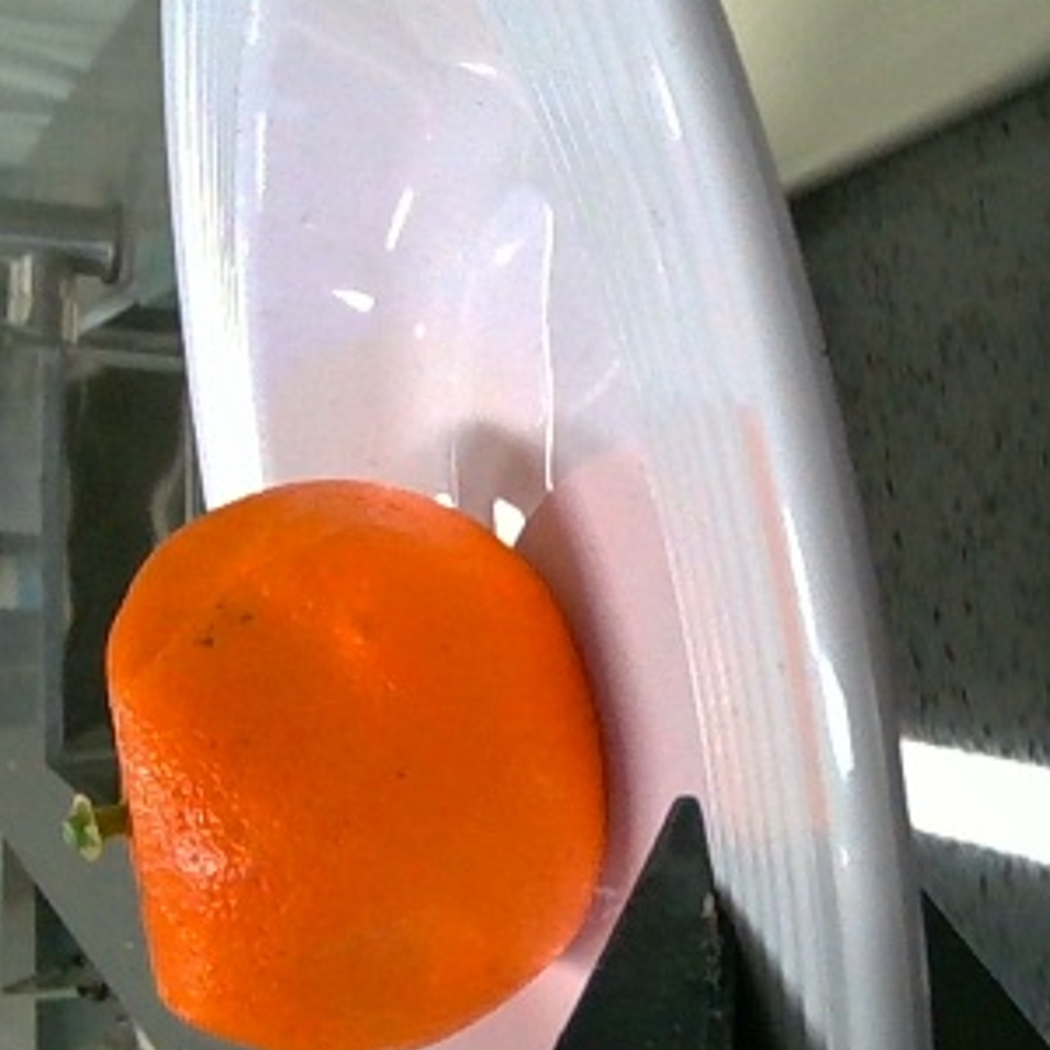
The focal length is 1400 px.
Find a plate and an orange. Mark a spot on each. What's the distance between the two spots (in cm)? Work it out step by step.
Plate: pixel (488, 246), depth ≈ 16.9 cm
Orange: pixel (355, 733), depth ≈ 14.4 cm
Offset in the image plane ≈ 5.7 cm
Depth offset = 16.9 − 14.4 = 2.5 cm
Distance = √(offset in the image plane² + depth offset²) = √(5.7² + 2.5²) = 6.2 cm
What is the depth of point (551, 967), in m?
0.171
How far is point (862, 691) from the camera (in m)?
0.065
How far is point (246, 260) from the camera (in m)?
0.216
